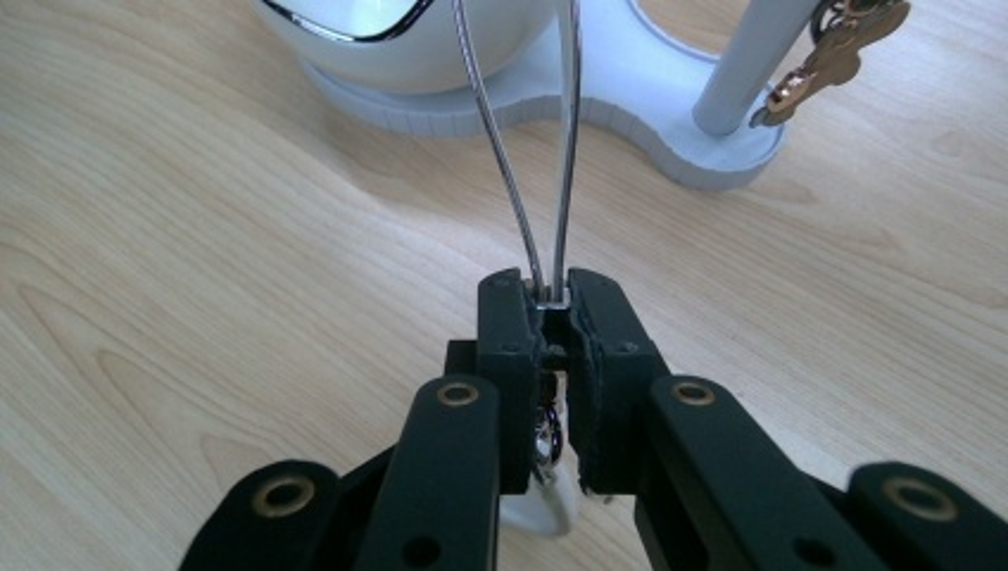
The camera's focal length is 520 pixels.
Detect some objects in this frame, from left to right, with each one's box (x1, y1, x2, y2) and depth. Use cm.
white glossy round object: [252, 0, 554, 93]; 16.3 cm
light blue stand: [304, 0, 815, 190]; 22.0 cm
brass key: [751, 0, 911, 126]; 17.5 cm

